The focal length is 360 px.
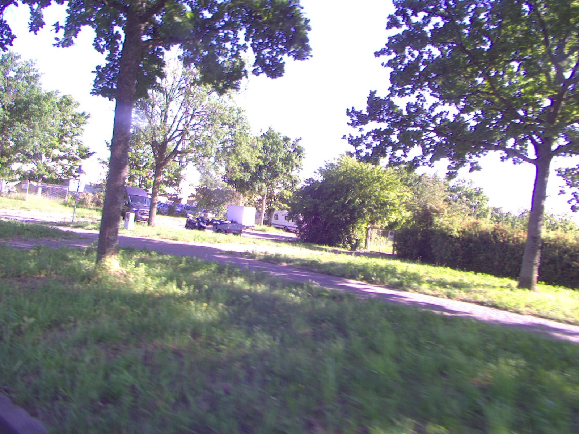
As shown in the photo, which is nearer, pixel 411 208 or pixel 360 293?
pixel 360 293

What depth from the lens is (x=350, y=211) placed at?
69.8 ft

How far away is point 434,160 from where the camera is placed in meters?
11.6

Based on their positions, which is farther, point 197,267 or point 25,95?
point 25,95

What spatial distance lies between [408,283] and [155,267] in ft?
19.1

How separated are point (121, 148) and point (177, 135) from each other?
36.3 feet

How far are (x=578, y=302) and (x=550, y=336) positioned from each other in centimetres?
374

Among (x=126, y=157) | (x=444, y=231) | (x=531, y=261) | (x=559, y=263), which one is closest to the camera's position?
(x=126, y=157)

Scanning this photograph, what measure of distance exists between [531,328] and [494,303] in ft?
5.12

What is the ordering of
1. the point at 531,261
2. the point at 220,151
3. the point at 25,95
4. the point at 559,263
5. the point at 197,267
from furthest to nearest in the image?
1. the point at 25,95
2. the point at 220,151
3. the point at 559,263
4. the point at 531,261
5. the point at 197,267

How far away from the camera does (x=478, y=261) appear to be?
52.7 ft

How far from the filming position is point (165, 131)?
17308mm

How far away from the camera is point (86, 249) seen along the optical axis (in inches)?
344

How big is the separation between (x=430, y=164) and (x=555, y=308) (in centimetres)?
434

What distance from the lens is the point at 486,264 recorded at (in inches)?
626

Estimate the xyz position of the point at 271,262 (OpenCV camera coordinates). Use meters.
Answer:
(-0.53, 1.26, 10.33)

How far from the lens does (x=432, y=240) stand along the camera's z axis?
1760 cm

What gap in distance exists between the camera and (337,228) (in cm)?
2252

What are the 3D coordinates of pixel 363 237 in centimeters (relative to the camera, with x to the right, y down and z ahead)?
(479, 131, 2311)

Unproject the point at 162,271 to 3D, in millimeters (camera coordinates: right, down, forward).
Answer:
(-2330, 971, 6534)

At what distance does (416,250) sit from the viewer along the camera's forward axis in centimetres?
1871

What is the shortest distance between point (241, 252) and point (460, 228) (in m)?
10.9

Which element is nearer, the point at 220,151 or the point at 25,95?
the point at 220,151
